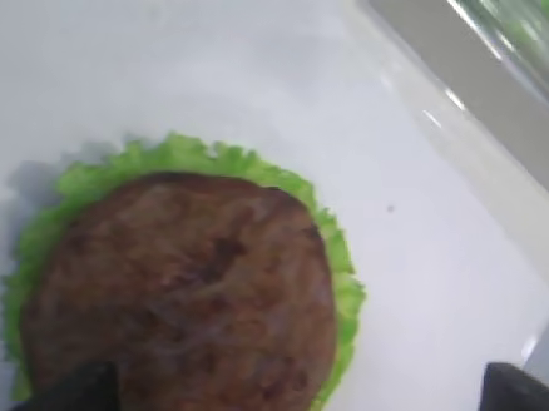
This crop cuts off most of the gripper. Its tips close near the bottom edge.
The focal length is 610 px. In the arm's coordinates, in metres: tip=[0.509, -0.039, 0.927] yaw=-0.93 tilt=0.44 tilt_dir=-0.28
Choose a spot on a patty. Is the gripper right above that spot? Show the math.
Patty: pixel (182, 331)
Going straight down, the gripper lands at: (239, 353)
Gap right in the picture ≈ -0.015 m
Gap up in the picture ≈ 0.007 m
Picture right, in the arm's axes = (cos(yaw), sin(yaw)) = (cos(-0.93), sin(-0.93)) = (0.598, -0.802)
Picture up, in the arm's axes = (-sin(yaw), cos(yaw)) = (0.802, 0.598)
Move = gap right · picture right + gap up · picture up = -0.015 · (0.598, -0.802) + 0.007 · (0.802, 0.598) = (-0.003, 0.016) m
Target = tip + move = (0.509, -0.039) + (-0.003, 0.016) = (0.506, -0.023) m
Distance to move = √((-0.003)² + 0.016²) = 0.016 m
Lined up (within 0.02 m)? 0.016 < 0.02, so yes
